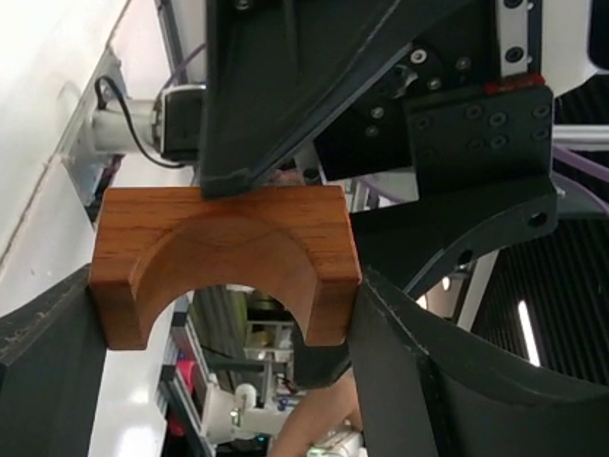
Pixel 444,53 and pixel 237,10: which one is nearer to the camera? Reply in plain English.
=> The closer one is pixel 237,10.
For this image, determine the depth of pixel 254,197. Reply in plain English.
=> 14.2 cm or so.
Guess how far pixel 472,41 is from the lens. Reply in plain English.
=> It's roughly 20.7 cm from the lens.
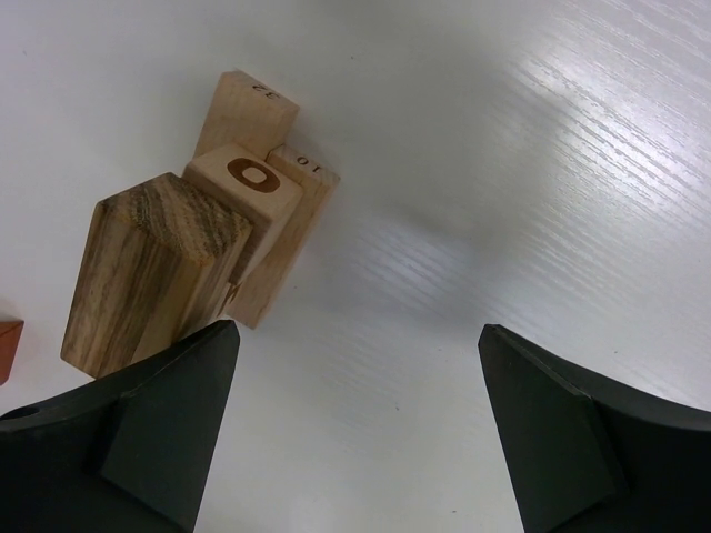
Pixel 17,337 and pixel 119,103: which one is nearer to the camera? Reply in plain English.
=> The closer one is pixel 119,103.
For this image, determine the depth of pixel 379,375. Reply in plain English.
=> 19.8 cm or so.
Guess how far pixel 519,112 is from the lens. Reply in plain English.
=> It's roughly 13.7 cm from the lens.
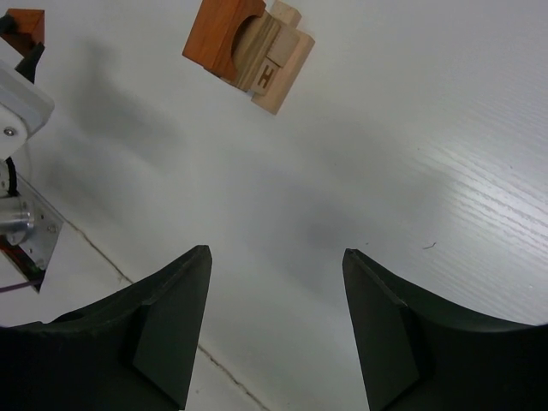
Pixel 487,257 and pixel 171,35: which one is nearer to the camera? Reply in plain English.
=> The closer one is pixel 487,257.
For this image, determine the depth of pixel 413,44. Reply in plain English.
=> 27.0 cm or so.
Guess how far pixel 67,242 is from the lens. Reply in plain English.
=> It's roughly 45.7 cm from the lens.
